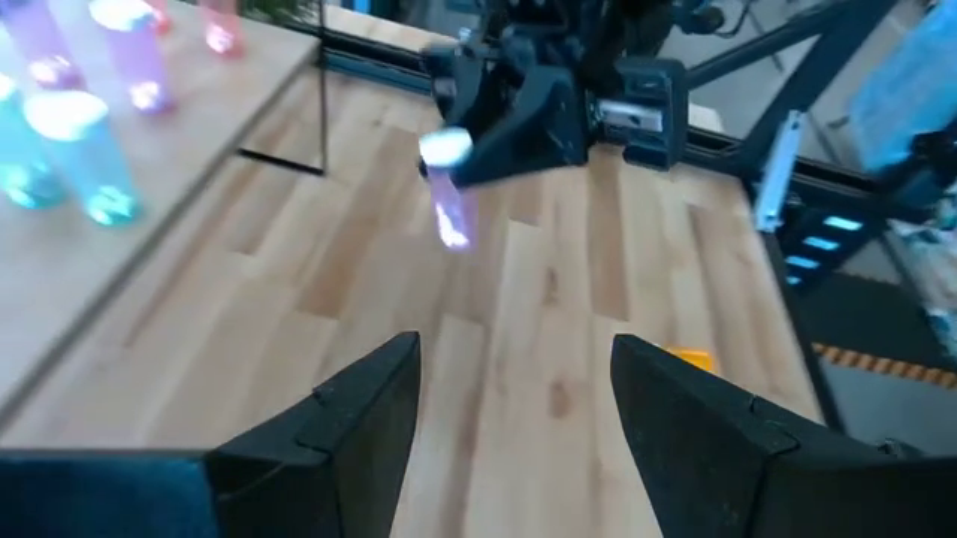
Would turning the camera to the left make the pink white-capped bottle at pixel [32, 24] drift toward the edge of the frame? No.
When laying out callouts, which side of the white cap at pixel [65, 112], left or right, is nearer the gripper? Right.
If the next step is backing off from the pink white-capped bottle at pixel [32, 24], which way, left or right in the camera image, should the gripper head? Right.
